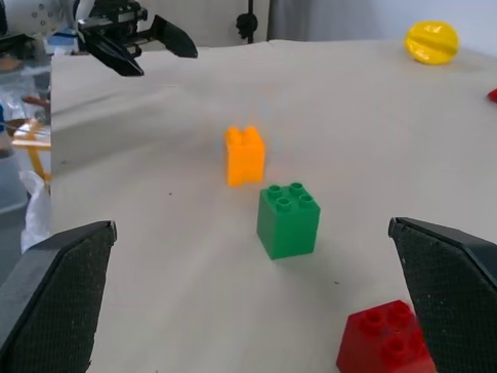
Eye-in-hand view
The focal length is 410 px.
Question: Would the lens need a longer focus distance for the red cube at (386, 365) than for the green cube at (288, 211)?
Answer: no

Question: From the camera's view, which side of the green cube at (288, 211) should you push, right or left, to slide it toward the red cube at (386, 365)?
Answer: left

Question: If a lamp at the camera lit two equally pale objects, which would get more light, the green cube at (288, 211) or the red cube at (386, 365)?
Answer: the red cube

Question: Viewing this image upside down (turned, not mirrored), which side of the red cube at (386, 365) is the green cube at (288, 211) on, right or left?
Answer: right

